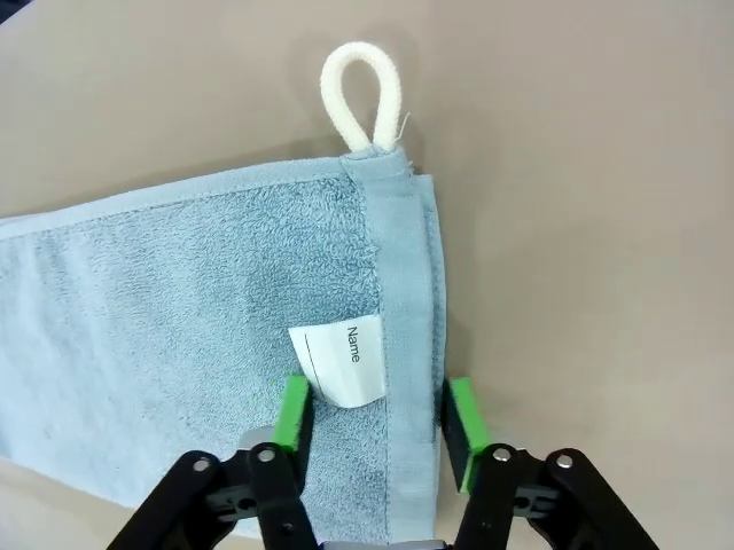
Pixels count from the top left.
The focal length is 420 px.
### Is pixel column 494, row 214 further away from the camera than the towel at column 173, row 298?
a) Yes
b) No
b

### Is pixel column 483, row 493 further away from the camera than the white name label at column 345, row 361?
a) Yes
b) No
b

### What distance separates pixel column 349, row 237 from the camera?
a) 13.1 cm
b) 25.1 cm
a

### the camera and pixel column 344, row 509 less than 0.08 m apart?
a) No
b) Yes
a

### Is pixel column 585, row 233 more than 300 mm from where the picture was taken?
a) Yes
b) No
b

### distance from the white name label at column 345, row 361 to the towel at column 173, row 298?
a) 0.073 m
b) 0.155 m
a

